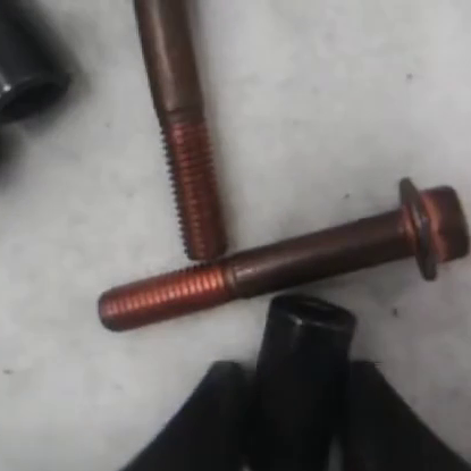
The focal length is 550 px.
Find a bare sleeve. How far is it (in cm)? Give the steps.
Location: (304, 341)
Edge pixels: (253, 382), (342, 397)
Size in the image = sqrt((342 - 253)**2 + (397 - 382)**2) = 90 px
Physical size ~ 1.8 cm
Depth = focal length * physical size / size in the image = 550 * 1.8 / 90 = 11.0 cm
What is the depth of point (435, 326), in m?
0.12
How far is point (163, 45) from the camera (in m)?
0.10
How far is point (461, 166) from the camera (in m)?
0.12
